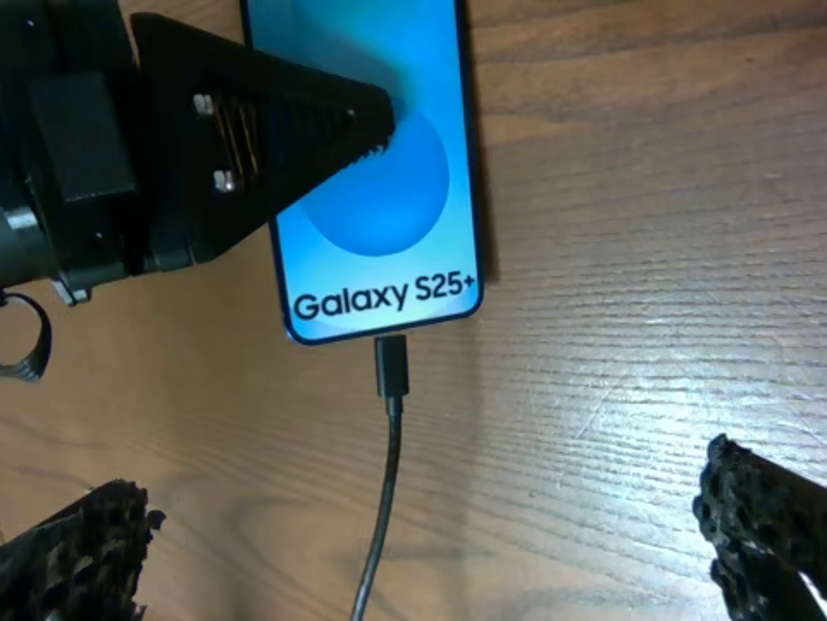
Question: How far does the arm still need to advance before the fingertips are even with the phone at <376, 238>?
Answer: About 4.4 inches.

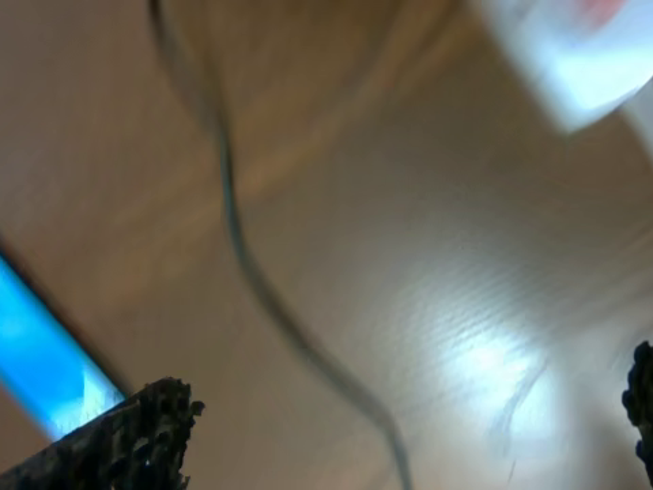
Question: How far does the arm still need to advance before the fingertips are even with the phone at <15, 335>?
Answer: About 6.9 inches.

